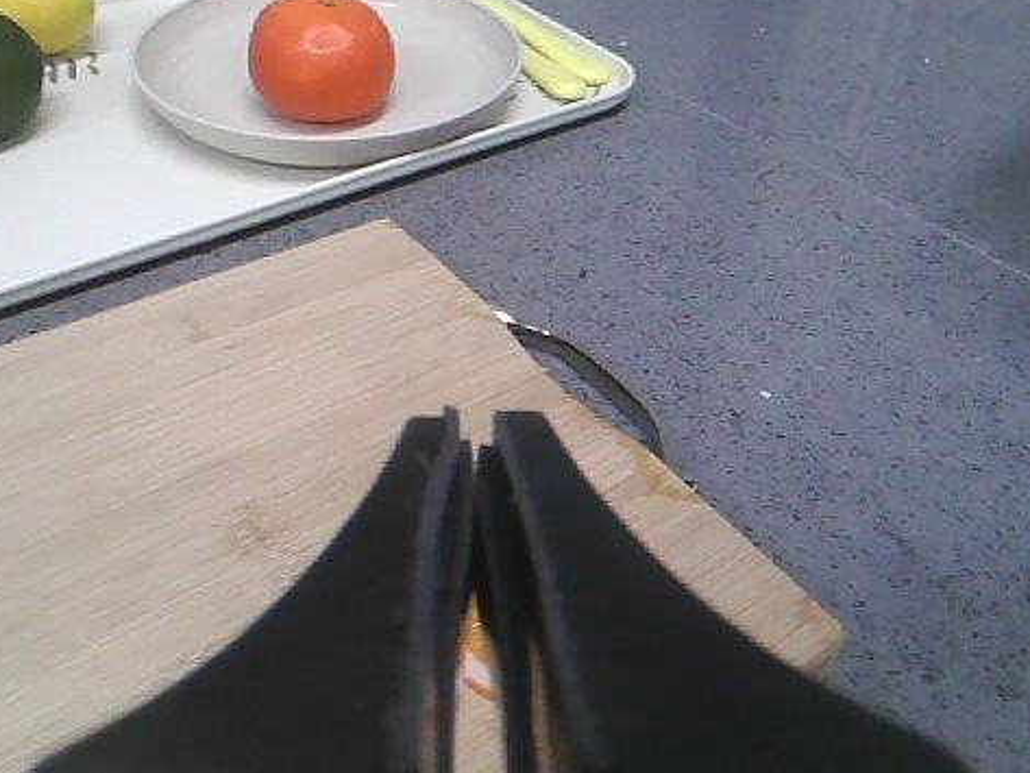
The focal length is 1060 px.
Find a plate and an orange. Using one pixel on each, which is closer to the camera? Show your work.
Plate: at (456, 51), depth ≈ 61.0 cm
Orange: at (321, 44), depth ≈ 49.3 cm
Compare the depths: 49.3 < 61.0
Answer: orange
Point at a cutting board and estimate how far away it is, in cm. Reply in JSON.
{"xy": [25, 530], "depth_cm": 31.0}
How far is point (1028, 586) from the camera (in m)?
0.32
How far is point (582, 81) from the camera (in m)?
0.57
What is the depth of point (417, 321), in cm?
39.1
